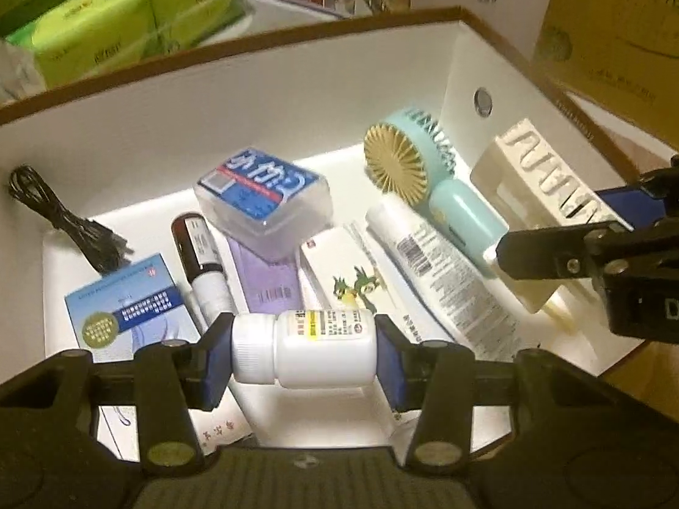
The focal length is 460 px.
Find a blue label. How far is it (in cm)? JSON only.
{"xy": [264, 195], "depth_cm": 27.0}
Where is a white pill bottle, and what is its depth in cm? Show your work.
Position in the image: (305, 349)
Edges: (303, 311), (305, 388)
Apparent span = sqrt((305 - 303)^2 + (388 - 311)^2) = 77 px
Real span: about 2.4 cm
Depth = focal length * real span / apparent span = 460 * 2.4 / 77 = 14.3 cm
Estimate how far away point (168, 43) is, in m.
0.437
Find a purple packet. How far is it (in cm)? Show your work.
Position in the image: (266, 281)
Edges: (239, 280), (296, 263)
Apparent span = sqrt((296 - 239)^2 + (280 - 263)^2) = 59 px
Real span: about 3.5 cm
Depth = focal length * real span / apparent span = 460 * 3.5 / 59 = 27.3 cm
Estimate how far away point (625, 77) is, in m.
0.371
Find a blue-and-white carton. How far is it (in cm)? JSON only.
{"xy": [128, 307], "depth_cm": 23.1}
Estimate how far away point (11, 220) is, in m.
0.256
